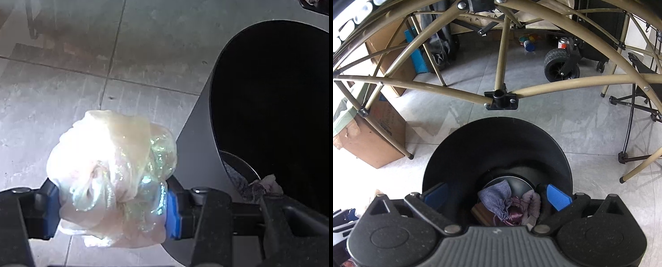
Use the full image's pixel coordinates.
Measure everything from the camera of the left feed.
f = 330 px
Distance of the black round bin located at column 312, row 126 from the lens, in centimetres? about 39.1 centimetres
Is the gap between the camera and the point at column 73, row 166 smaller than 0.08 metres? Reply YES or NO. NO
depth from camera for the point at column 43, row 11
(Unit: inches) about 23.0 inches
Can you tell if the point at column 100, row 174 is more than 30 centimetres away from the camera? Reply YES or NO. NO
